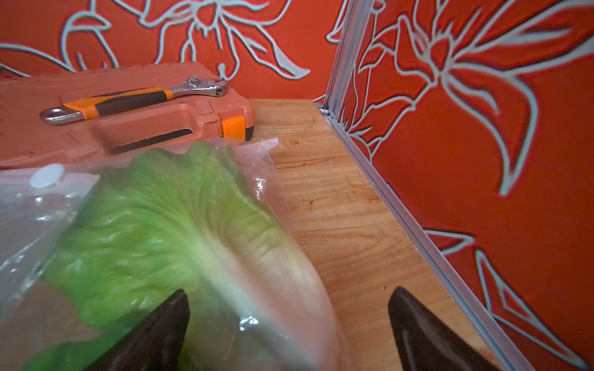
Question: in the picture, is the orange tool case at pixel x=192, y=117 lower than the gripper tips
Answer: no

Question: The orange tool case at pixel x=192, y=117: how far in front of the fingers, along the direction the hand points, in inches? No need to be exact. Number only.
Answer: 8

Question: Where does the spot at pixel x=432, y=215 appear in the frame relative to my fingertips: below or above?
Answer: above

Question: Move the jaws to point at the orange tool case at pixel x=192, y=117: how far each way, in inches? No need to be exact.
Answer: left by 5 / up by 1

